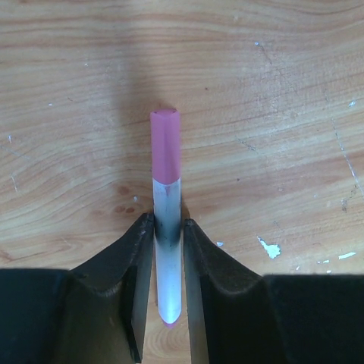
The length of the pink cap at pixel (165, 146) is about 0.033 metres.
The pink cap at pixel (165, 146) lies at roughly 0.126 metres from the camera.
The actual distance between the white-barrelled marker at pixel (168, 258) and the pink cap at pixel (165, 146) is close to 0.058 metres.
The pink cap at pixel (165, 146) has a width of 0.012 metres.
